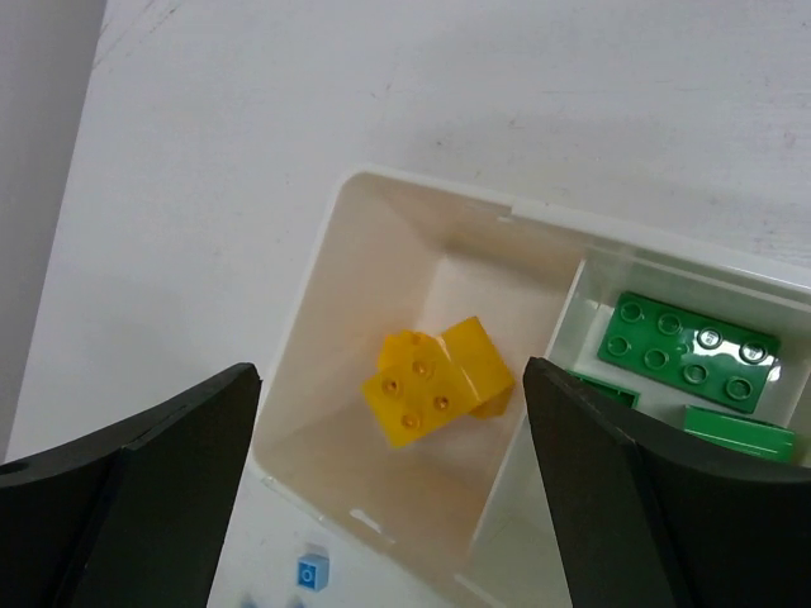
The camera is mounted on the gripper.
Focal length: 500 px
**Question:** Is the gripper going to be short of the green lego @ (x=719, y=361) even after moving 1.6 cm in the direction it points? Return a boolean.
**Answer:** True

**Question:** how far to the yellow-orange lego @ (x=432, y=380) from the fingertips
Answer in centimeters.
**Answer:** Measured from the fingertips, the yellow-orange lego @ (x=432, y=380) is 9.9 cm away.

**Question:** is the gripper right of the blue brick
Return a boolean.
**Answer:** True

